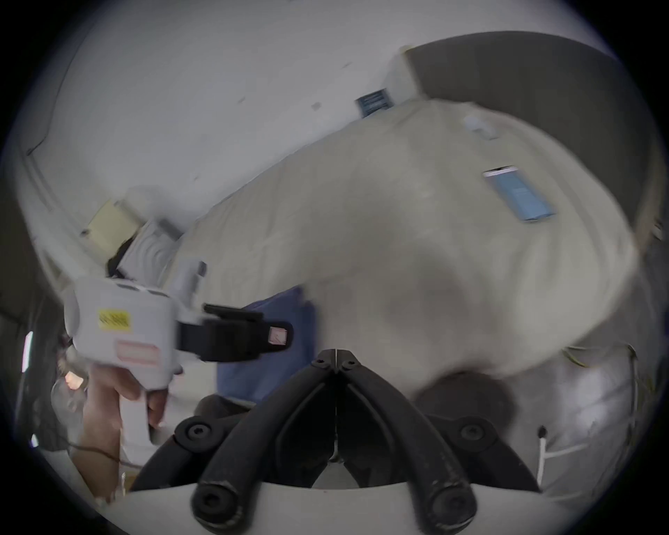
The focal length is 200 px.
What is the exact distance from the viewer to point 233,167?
110.7 centimetres

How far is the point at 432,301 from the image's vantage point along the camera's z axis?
0.759ft

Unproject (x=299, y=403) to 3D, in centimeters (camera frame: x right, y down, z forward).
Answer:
(-1.3, 5.0, 6.2)

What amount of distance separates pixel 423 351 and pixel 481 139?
0.513m

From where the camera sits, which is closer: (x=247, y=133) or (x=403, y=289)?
(x=403, y=289)

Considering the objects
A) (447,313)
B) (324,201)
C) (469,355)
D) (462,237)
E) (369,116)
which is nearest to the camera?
(469,355)

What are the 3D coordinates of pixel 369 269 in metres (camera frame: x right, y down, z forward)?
(0.055, 0.002, 0.305)

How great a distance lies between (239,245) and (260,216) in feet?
0.400

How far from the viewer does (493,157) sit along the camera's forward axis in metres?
0.292

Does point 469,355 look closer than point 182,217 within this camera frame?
Yes

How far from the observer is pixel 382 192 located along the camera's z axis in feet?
1.271

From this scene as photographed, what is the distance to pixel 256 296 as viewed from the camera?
15.60 inches

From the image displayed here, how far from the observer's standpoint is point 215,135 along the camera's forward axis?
91.4 cm

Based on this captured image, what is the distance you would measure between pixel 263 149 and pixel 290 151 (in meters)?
0.176

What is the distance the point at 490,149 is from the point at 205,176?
5.101 feet

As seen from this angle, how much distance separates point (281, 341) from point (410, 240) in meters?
0.237

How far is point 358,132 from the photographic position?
2.264 ft

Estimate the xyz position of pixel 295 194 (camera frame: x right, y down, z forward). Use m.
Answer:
(-0.117, -0.224, 0.572)

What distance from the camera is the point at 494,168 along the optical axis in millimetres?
279

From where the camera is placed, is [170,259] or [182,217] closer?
[170,259]

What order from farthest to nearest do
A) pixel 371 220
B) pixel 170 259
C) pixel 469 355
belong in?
pixel 170 259 → pixel 371 220 → pixel 469 355

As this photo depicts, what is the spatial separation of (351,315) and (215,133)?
1343 millimetres

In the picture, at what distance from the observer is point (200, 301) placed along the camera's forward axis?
1.689 feet
